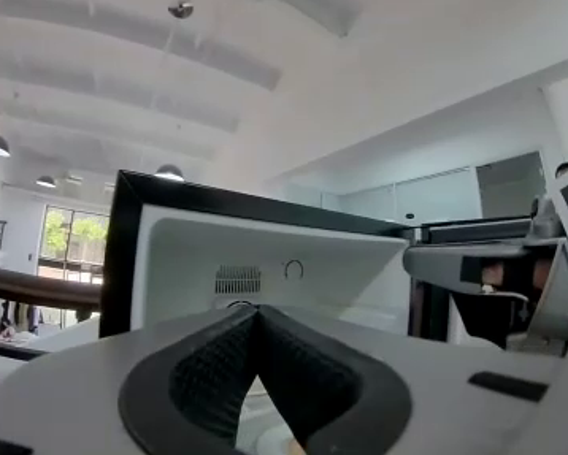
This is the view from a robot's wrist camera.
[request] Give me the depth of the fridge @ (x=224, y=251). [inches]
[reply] 15.3 inches.
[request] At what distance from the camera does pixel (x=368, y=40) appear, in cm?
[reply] 213.5 centimetres.
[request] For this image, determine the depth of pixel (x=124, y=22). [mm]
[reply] 1832 millimetres.
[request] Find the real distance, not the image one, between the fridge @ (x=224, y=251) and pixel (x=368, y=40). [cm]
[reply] 293.0 centimetres.
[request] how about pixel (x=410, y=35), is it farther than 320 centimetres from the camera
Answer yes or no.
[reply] No.
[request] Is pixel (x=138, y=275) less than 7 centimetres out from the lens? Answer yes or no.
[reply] No.
